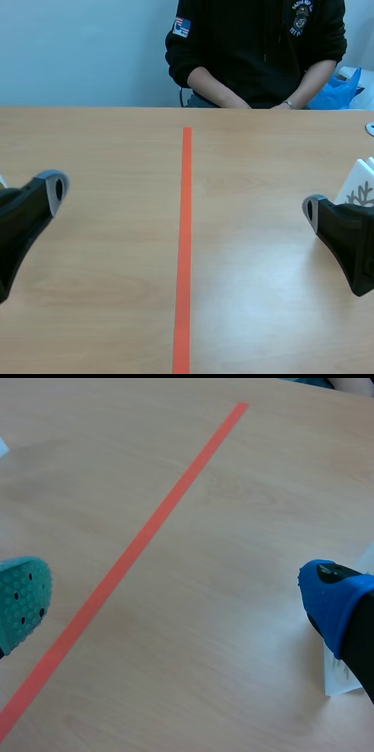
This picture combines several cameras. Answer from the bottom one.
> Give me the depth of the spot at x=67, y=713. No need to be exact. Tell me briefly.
The z-distance from the camera to the spot at x=67, y=713 is 30 cm.
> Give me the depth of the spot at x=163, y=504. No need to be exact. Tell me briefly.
The z-distance from the camera to the spot at x=163, y=504 is 42 cm.
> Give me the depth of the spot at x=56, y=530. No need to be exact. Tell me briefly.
The z-distance from the camera to the spot at x=56, y=530 is 42 cm.
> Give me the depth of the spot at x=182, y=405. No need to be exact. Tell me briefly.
The z-distance from the camera to the spot at x=182, y=405 is 54 cm.
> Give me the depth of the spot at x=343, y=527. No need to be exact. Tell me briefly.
The z-distance from the camera to the spot at x=343, y=527 is 38 cm.
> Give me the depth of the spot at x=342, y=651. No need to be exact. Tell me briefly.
The z-distance from the camera to the spot at x=342, y=651 is 9 cm.
